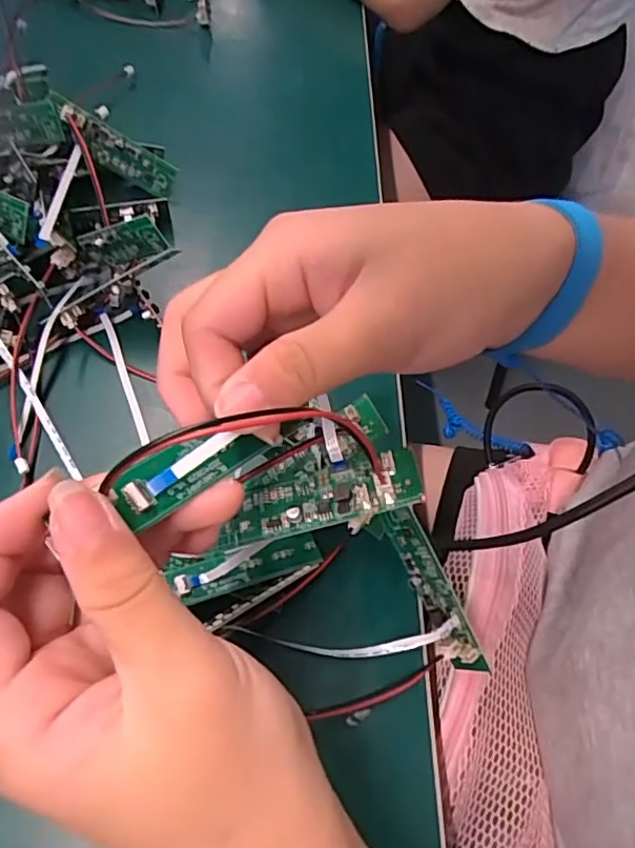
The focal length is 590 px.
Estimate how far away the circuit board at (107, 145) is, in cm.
37.6
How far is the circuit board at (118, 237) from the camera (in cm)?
32.1
